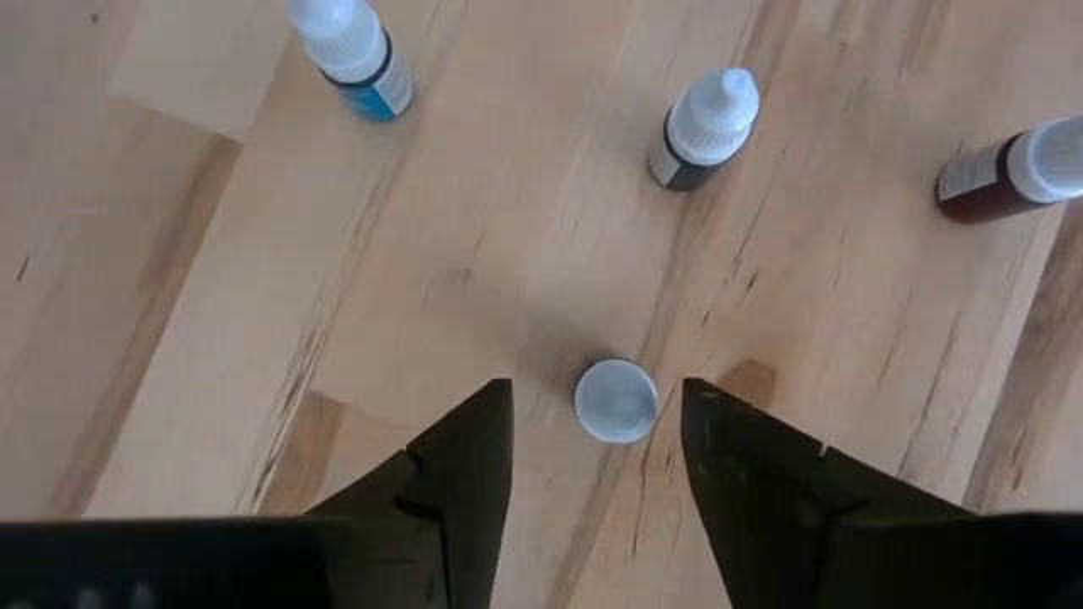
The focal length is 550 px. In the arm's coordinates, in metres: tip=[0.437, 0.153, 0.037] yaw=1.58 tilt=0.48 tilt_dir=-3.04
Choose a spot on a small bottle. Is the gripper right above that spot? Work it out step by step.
Small bottle: at (713, 112)
Where the gripper would land: (603, 400)
Error right in the picture ≈ 0.022 m
Error up in the picture ≈ 0.058 m
Picture right, in the arm's axes = (cos(yaw), sin(yaw)) = (cos(1.58), sin(1.58)) = (-0.009, 1.000)
Picture up, in the arm's axes = (-sin(yaw), cos(yaw)) = (-1.000, -0.009)
Move = error right × picture right + error up × picture up = 0.022 × (-0.009, 1.000) + 0.058 × (-1.000, -0.009) = (-0.058, 0.021) m
New position = tip + move = (0.437, 0.153) + (-0.058, 0.021) = (0.379, 0.174) m
Distance to move = √((-0.058)² + 0.021²) = 0.062 m
Lined up (within 0.02 m)? 0.062 ≥ 0.02, so no
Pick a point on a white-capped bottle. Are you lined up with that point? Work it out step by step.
White-capped bottle: at (1017, 176)
Where the gripper would land: (603, 400)
Error right in the picture ≈ 0.095 m
Error up in the picture ≈ 0.051 m
Picture right, in the arm's axes = (cos(yaw), sin(yaw)) = (cos(1.58), sin(1.58)) = (-0.009, 1.000)
Picture up, in the arm's axes = (-sin(yaw), cos(yaw)) = (-1.000, -0.009)
Move = error right × picture right + error up × picture up = 0.095 × (-0.009, 1.000) + 0.051 × (-1.000, -0.009) = (-0.052, 0.095) m
New position = tip + move = (0.437, 0.153) + (-0.052, 0.095) = (0.385, 0.248) m
Distance to move = √((-0.052)² + 0.095²) = 0.108 m
Lined up (within 0.02 m)? 0.108 ≥ 0.02, so no
